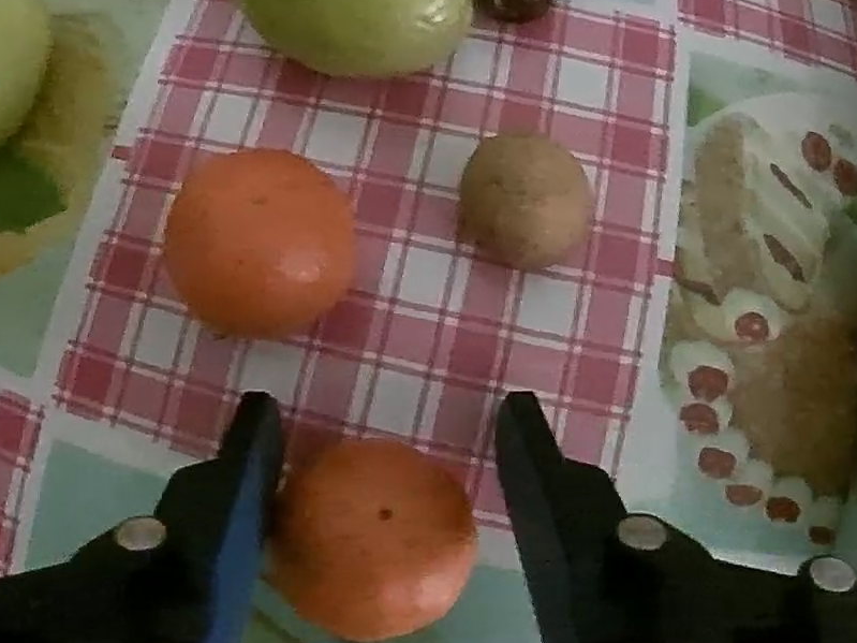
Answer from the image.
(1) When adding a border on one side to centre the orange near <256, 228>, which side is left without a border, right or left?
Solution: right
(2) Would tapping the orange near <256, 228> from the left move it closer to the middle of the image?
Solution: yes
